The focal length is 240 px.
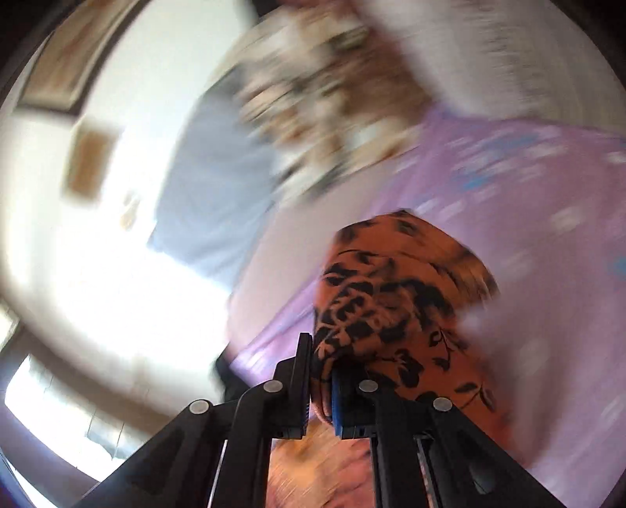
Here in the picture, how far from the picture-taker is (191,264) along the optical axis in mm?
675

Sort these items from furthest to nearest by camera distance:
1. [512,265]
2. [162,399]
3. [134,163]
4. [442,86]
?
1. [162,399]
2. [134,163]
3. [442,86]
4. [512,265]

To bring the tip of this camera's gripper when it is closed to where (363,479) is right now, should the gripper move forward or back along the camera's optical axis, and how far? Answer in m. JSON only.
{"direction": "forward", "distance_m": 0.071}

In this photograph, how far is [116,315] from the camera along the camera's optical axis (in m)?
0.853

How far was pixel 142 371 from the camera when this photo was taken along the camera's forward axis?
101.7cm

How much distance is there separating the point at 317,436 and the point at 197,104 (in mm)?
935

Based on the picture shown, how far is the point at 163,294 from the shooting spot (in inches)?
33.01

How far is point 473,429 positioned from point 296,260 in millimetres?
488

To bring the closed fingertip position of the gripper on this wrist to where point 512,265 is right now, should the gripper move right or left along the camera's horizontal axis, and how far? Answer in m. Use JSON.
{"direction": "right", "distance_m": 0.187}

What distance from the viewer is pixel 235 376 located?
69.4 centimetres

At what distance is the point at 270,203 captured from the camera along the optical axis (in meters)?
0.601

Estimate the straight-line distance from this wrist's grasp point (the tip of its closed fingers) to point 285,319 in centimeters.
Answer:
42.1

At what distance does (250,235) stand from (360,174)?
0.344 meters

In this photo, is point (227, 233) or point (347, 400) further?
point (227, 233)

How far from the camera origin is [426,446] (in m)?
0.055

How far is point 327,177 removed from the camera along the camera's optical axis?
0.441 meters

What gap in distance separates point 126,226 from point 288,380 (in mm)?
975

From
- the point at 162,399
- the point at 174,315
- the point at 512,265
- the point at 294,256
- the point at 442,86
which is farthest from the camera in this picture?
the point at 162,399

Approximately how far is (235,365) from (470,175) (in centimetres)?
75.1

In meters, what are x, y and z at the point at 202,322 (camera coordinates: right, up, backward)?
(-0.476, -0.199, -0.914)

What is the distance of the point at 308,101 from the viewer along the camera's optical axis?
0.403 m

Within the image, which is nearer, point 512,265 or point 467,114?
point 512,265

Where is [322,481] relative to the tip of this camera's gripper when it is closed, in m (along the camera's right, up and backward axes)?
(0.007, -0.264, -0.124)

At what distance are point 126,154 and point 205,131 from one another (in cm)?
37.8

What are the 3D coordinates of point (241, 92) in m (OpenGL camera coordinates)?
(-0.209, 0.502, -0.500)

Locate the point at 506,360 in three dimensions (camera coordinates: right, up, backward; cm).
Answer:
(15.7, -7.1, -14.3)

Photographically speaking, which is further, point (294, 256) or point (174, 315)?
point (174, 315)
